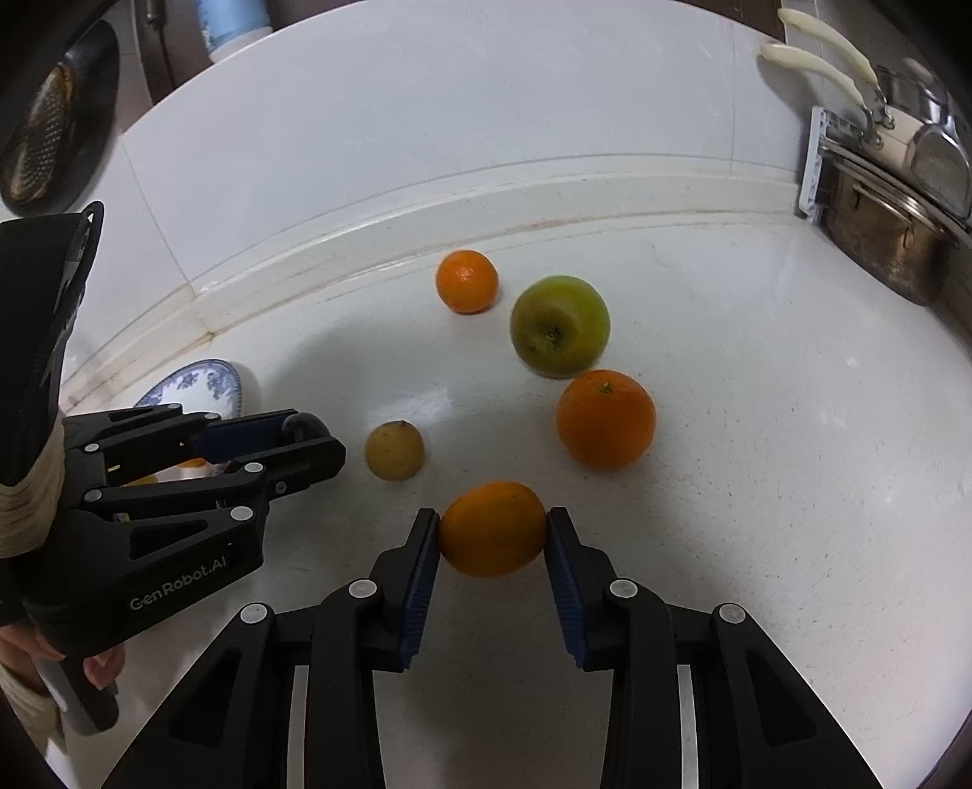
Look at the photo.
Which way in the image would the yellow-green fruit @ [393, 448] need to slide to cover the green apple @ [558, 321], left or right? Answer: right
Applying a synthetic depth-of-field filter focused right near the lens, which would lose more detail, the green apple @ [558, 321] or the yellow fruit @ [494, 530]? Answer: the green apple
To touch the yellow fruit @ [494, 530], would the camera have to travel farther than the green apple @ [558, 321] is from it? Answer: no
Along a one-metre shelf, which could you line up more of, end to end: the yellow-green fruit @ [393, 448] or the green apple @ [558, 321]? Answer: the yellow-green fruit
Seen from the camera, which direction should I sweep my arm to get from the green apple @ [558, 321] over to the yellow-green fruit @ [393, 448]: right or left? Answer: left
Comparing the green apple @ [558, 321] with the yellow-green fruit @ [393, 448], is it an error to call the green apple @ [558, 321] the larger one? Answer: no
